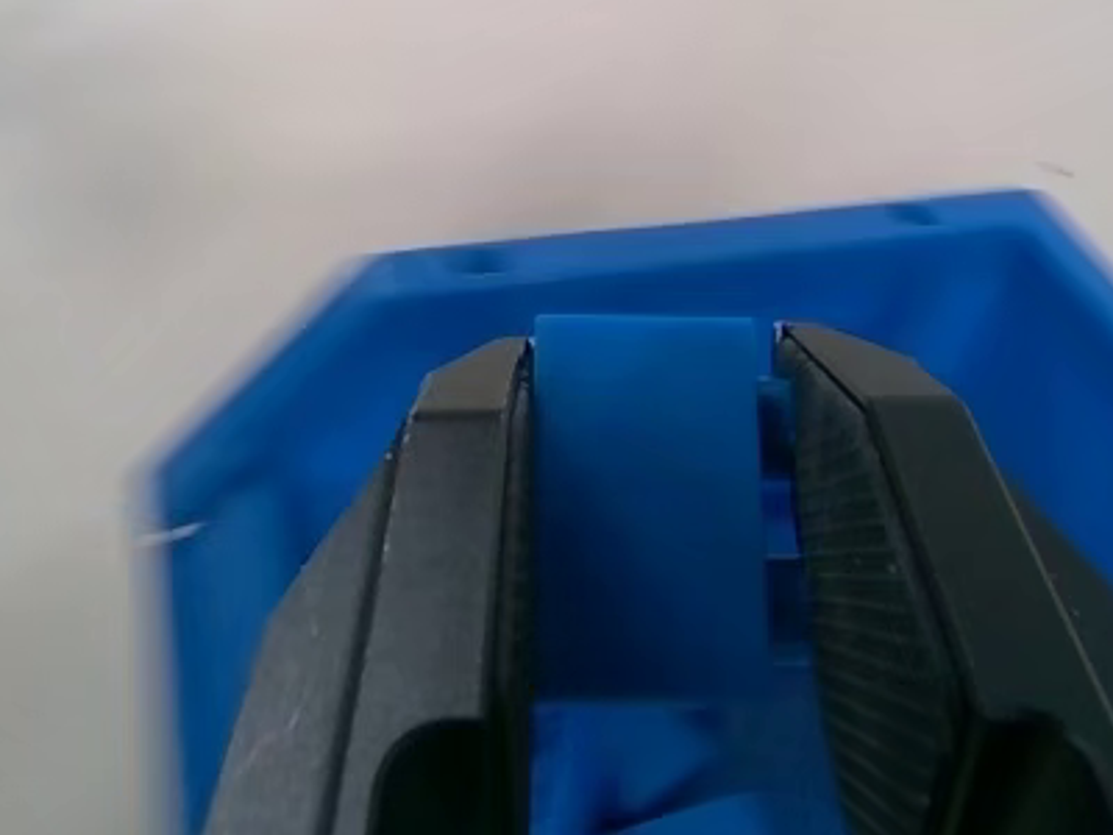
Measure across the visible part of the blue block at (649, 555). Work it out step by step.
Real size: about 3.1 cm
Opposite edges: (649, 318), (649, 697)
Size in the image = 697 - 318 = 379 px
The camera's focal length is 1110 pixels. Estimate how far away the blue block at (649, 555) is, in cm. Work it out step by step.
Depth = focal length * real size / size in the image = 1110 * 3.1 / 379 = 9.1 cm
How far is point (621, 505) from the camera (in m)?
0.089
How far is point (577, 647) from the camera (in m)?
0.087
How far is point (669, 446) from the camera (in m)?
0.090
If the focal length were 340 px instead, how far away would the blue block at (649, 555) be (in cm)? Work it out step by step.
Depth = focal length * real size / size in the image = 340 * 3.1 / 379 = 2.8 cm
